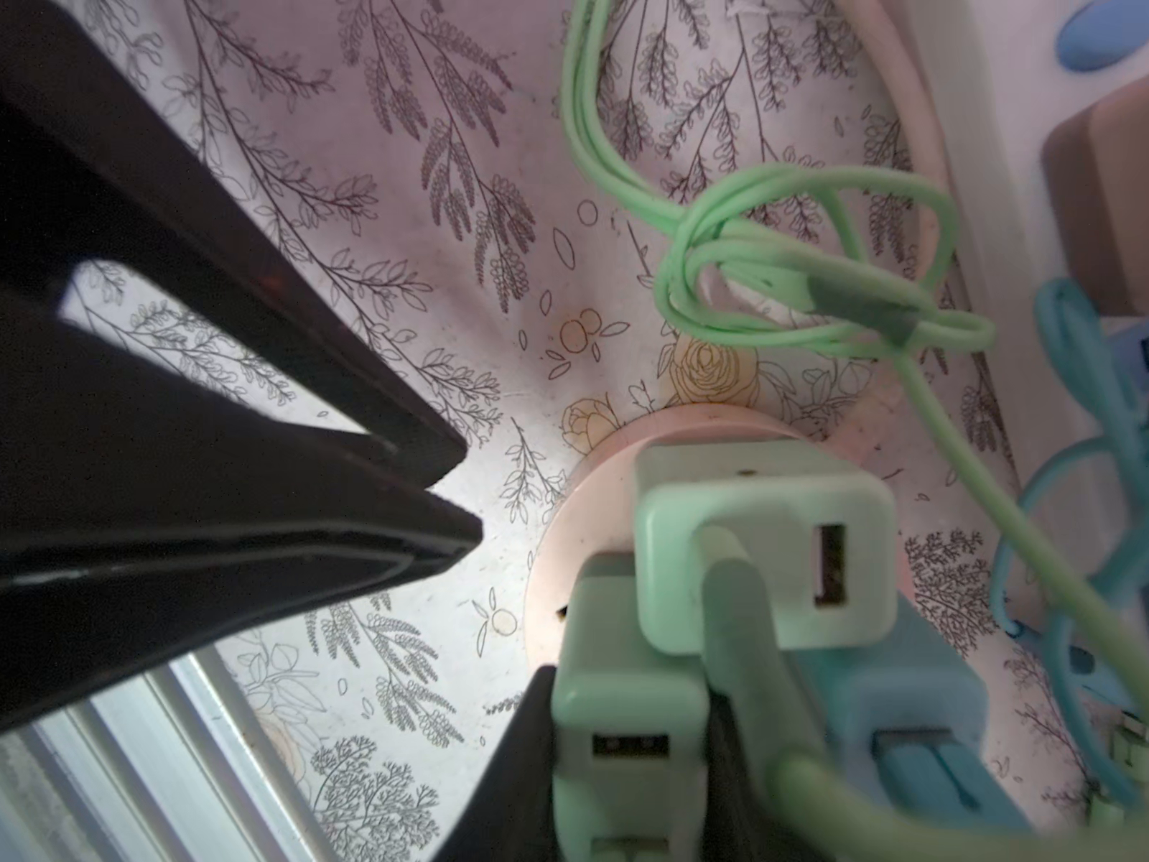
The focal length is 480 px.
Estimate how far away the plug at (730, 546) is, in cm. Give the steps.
Real span ≈ 4.0 cm
Edges: (636, 551), (895, 540)
Span in pixels = √((895 - 636)² + (551 - 540)²) = 259 px
Distance = focal length × real span / span in pixels = 480 × 4.0 / 259 = 7.4 cm
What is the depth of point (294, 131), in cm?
13.3
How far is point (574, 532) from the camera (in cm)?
11.7
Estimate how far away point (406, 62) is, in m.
0.130
